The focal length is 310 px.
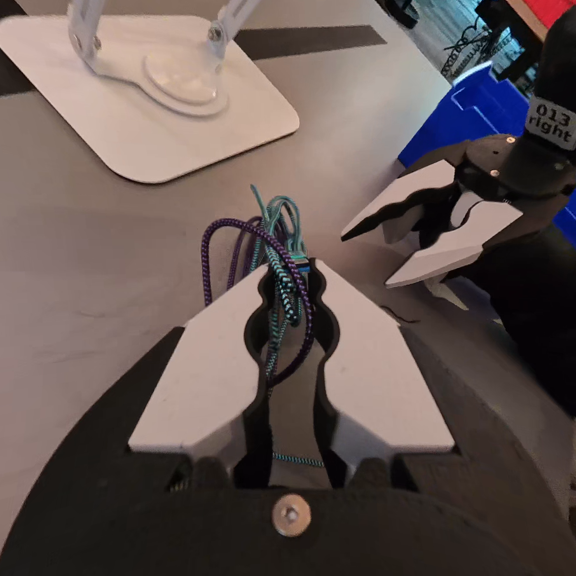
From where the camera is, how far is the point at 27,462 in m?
0.15

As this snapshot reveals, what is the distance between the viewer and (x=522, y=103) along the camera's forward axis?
477 millimetres

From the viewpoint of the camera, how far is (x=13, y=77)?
233mm

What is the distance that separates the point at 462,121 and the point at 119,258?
0.39 meters

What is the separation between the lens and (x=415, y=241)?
37.3 centimetres

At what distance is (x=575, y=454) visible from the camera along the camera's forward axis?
1.49 m

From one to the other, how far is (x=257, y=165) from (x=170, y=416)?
11.08 inches

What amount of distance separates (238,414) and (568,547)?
2.36 inches

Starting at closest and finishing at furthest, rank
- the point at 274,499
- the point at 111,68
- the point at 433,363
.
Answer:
1. the point at 274,499
2. the point at 433,363
3. the point at 111,68

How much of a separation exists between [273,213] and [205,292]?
2.69 inches

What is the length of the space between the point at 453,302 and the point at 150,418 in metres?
0.36

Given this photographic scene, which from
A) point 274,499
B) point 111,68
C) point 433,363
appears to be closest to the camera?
point 274,499

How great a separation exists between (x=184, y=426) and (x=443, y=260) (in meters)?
0.19

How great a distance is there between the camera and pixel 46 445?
15.5 centimetres

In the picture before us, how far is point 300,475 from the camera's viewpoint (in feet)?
0.66

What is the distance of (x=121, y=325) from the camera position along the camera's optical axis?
0.19 meters

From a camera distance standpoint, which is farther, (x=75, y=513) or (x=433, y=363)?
(x=433, y=363)

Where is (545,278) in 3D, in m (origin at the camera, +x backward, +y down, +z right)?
(-0.295, -0.009, 0.245)

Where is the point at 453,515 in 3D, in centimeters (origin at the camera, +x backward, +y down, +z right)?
(-4.8, 3.6, 2.6)

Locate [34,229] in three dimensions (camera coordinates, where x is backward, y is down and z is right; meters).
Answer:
(-0.196, -0.036, -0.155)

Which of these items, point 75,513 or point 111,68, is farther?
point 111,68

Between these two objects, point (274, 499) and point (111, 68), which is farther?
point (111, 68)

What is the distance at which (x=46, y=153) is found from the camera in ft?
0.72
